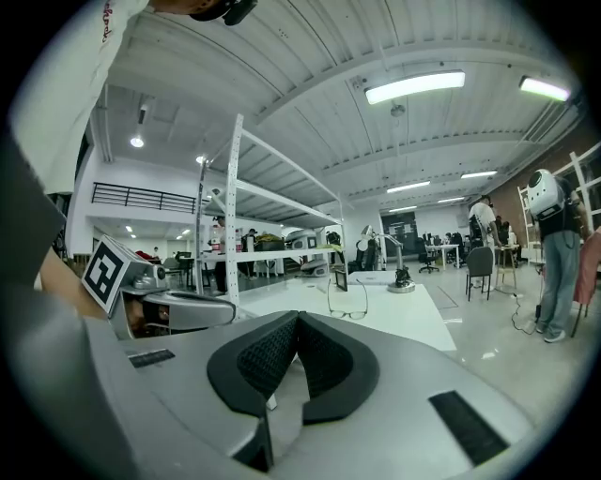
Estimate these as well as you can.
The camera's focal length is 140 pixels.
I want the depth gap: how far behind point [275, 157] is point [275, 127]? Report lengths in meters.

0.67 metres

Estimate the distance between the camera and point [169, 270]. Report lengths in meters.

2.89 metres

Can you tell how far point [337, 127] is from the camera? Report lengths in meters.

1.86 metres

Estimate depth: point [384, 172]. Report lengths in meters.

3.11 metres

How far does point [214, 129] lie from the point of view of this shot? Report lengths in meters.

1.74 metres

distance from camera to point [324, 249]? Report lengths in meters.

1.53 metres

